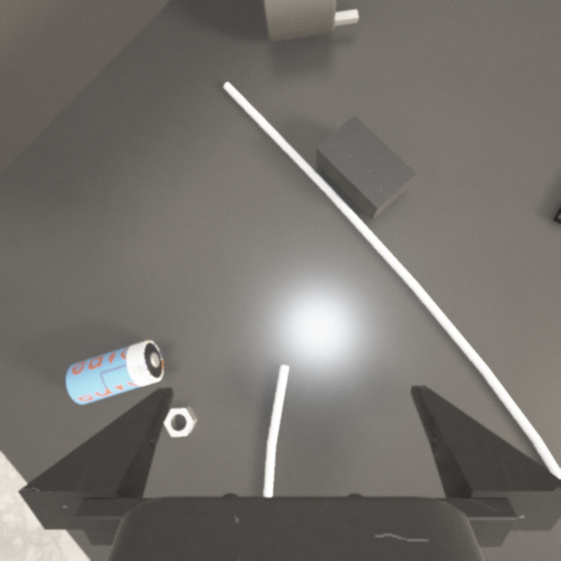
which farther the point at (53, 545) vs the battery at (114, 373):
point at (53, 545)
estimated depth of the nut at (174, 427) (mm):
228
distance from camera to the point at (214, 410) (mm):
232
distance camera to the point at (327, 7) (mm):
232
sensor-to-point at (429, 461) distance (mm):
216
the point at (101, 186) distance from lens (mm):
262
